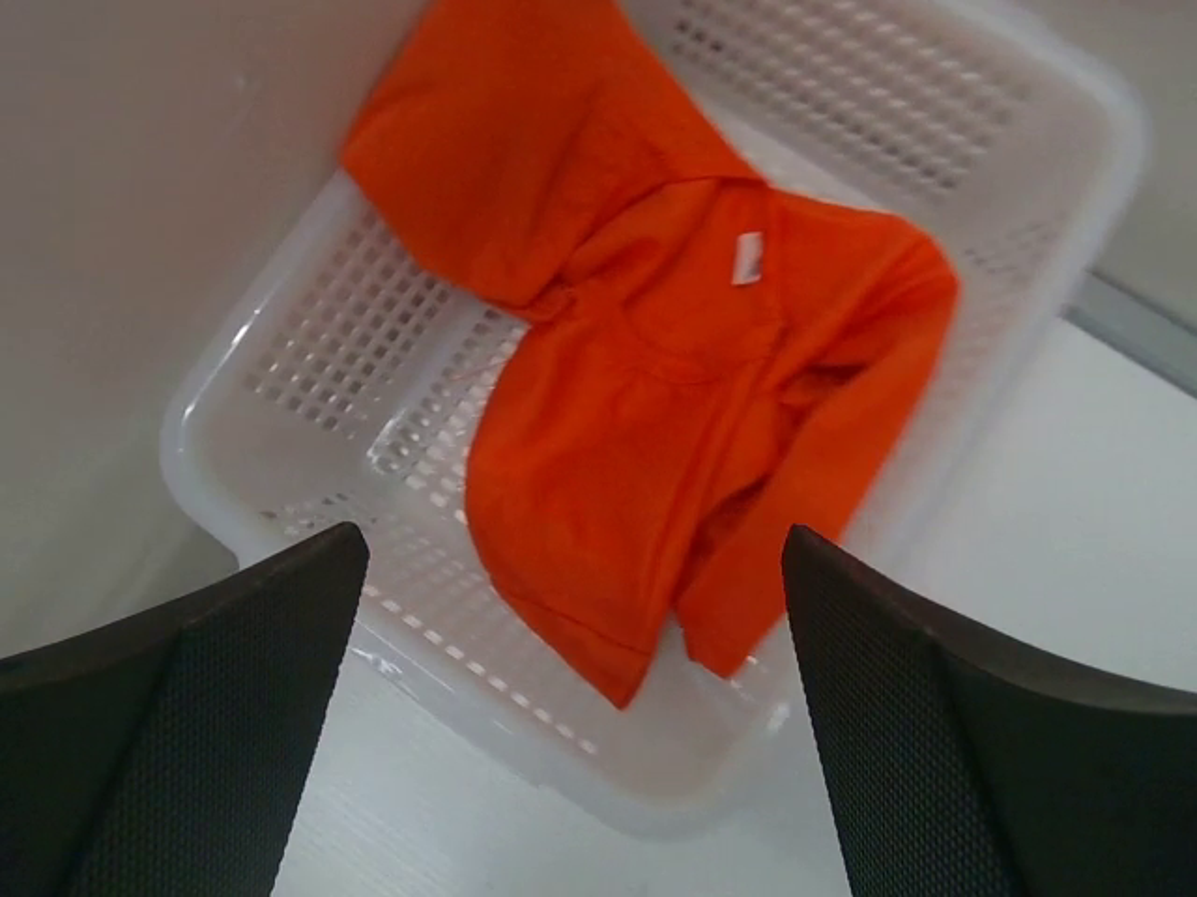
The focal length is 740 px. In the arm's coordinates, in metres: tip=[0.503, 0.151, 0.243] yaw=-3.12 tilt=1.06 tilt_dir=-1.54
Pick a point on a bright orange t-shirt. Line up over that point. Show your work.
Bright orange t-shirt: pixel (692, 374)
Spot straight below the gripper: (590, 563)
Error right in the image ≈ 0.046 m
Error up in the image ≈ 0.086 m
Image right, in the arm's axes = (cos(yaw), sin(yaw)) = (cos(-3.12), sin(-3.12)) = (-1.000, -0.022)
Image up, in the arm's axes = (-sin(yaw), cos(yaw)) = (0.022, -1.000)
Move = error right * image right + error up * image up = 0.046 * (-1.000, -0.022) + 0.086 * (0.022, -1.000) = (-0.044, -0.087) m
New position = tip + move = (0.503, 0.151) + (-0.044, -0.087) = (0.459, 0.064) m
Length of the move = sqrt((-0.044)^2 + (-0.087)^2) = 0.097 m
Lined up before the move (within 0.02 m)? 0.097 >= 0.02, so no
